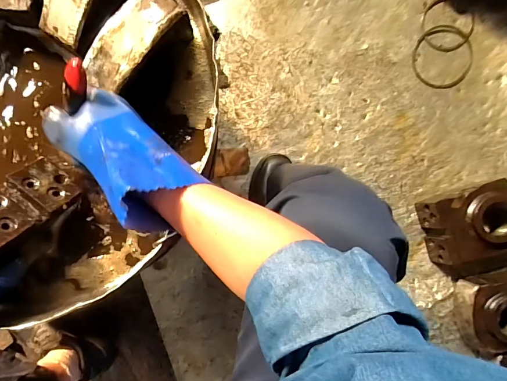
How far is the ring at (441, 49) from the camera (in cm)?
76.5
